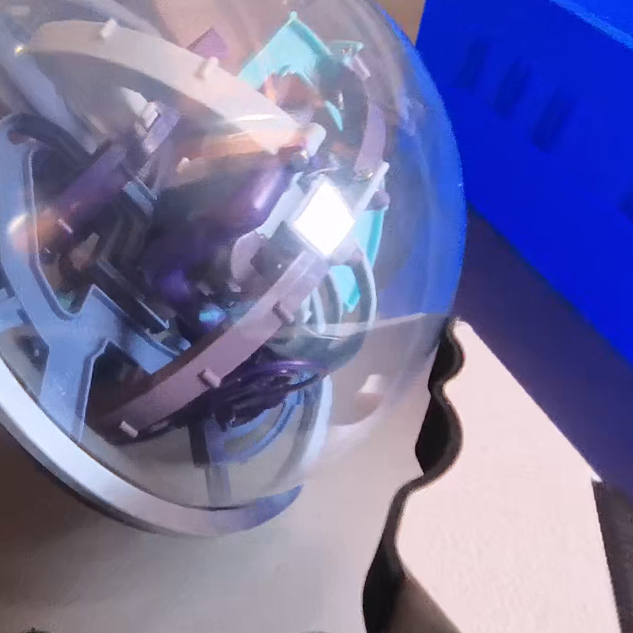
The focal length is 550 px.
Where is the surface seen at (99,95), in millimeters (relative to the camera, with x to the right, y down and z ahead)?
(-45, -45, 107)

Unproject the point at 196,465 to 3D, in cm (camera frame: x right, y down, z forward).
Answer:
(-2.7, 3.2, 11.4)

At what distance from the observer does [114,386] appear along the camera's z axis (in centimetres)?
10.3

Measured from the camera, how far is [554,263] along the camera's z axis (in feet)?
0.913

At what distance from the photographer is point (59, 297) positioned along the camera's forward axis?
0.330 ft

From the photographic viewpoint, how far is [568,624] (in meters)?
0.070

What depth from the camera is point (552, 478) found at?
3.58 inches

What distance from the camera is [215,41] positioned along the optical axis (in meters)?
0.115

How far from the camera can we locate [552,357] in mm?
260

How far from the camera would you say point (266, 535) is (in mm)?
193

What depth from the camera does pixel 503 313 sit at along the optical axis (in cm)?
27.2
